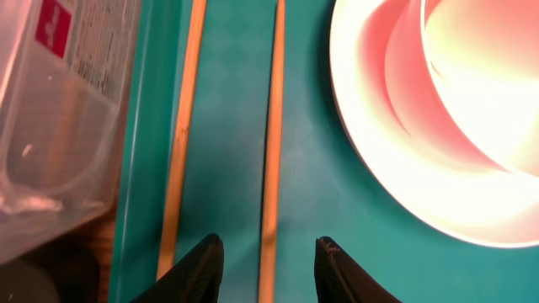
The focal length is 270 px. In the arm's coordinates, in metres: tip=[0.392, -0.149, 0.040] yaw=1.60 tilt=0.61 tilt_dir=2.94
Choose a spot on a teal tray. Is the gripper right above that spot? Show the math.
Teal tray: at (433, 268)
Spot straight below the gripper: (254, 230)
Error right in the picture ≈ 0.099 m
Error up in the picture ≈ -0.022 m
Picture right, in the arm's axes = (cos(yaw), sin(yaw)) = (cos(1.60), sin(1.60)) = (-0.029, 1.000)
Picture up, in the arm's axes = (-sin(yaw), cos(yaw)) = (-1.000, -0.029)
Move = error right · picture right + error up · picture up = 0.099 · (-0.029, 1.000) + (-0.022) · (-1.000, -0.029) = (0.019, 0.100) m
Target = tip + move = (0.392, -0.149) + (0.019, 0.100) = (0.411, -0.049) m
Distance to move = √(0.019² + 0.100²) = 0.102 m
Lined up (within 0.02 m)? 0.102 ≥ 0.02, so no
